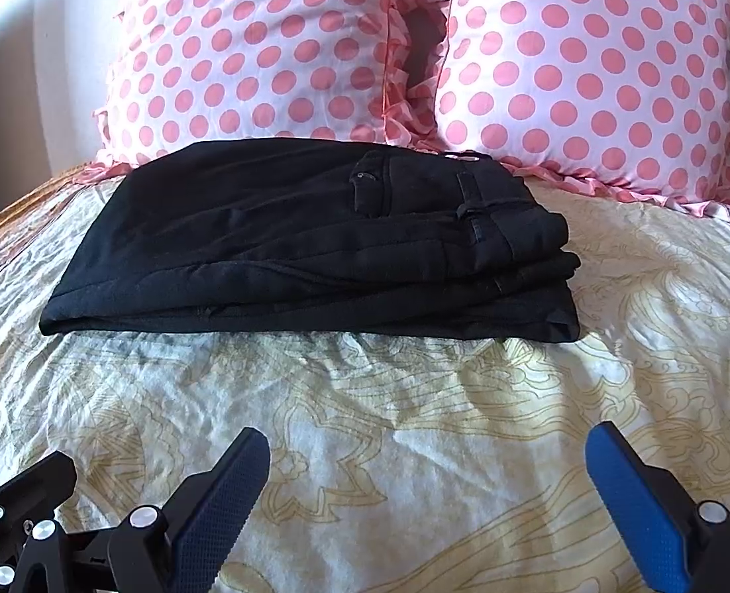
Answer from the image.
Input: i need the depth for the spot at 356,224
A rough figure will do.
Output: roughly 22cm
